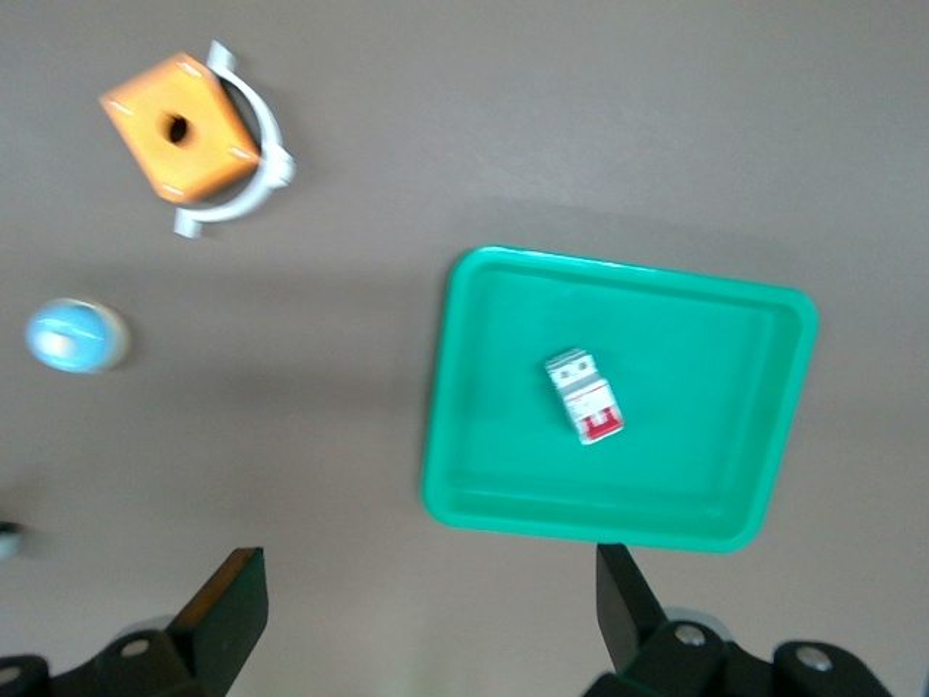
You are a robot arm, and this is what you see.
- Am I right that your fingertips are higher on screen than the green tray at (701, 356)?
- No
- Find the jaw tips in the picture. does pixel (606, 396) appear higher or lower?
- Higher
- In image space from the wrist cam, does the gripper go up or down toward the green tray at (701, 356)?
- Up
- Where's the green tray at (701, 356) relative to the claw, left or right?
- Right
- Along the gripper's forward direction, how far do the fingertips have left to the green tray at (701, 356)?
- ~0.359 m
